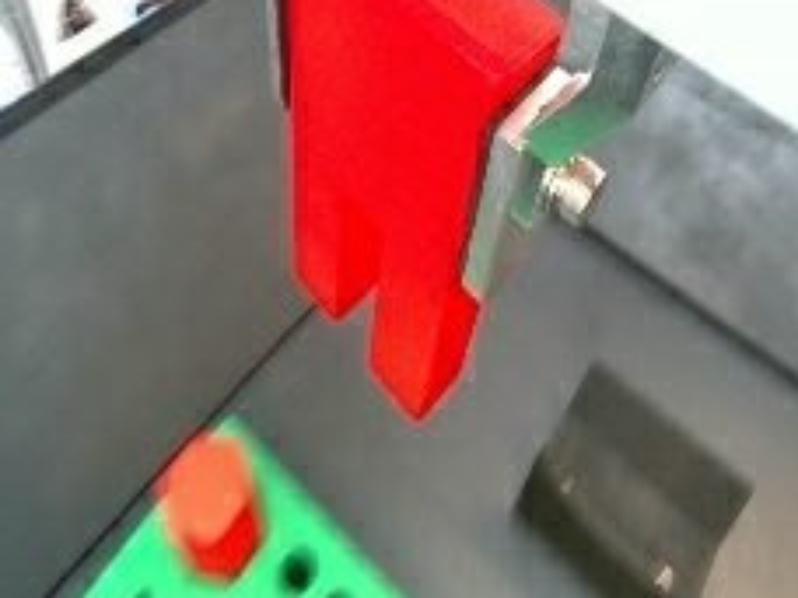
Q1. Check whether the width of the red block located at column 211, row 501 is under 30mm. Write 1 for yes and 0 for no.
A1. 0

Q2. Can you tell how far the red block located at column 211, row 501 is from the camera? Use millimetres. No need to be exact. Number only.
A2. 307

